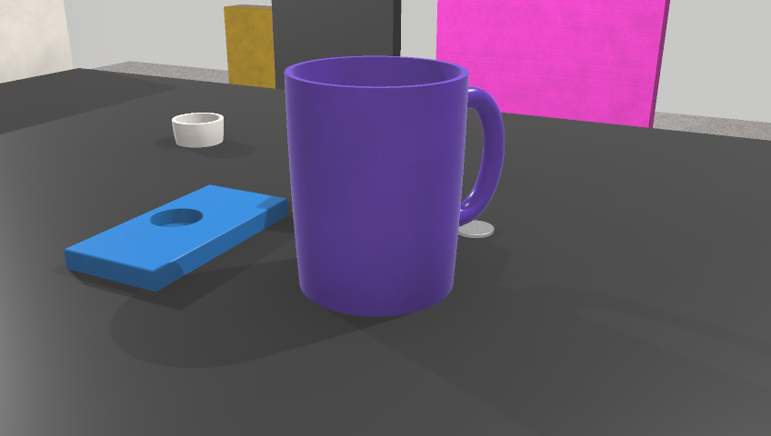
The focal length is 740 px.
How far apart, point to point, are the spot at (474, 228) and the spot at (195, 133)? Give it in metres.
0.240
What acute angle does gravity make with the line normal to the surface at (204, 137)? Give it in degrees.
84
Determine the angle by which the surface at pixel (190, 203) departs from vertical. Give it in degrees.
90
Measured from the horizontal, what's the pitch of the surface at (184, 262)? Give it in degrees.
90
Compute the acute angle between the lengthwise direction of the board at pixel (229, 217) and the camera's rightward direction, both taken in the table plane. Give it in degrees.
64
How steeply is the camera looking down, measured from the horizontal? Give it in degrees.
21
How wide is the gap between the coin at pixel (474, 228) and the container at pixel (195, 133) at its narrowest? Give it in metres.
0.224
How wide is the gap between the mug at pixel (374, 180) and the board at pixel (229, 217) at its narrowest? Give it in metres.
0.045
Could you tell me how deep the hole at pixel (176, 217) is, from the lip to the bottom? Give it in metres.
0.008
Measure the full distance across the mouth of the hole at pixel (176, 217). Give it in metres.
0.026
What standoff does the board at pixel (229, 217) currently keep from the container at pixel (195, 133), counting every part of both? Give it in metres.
0.116
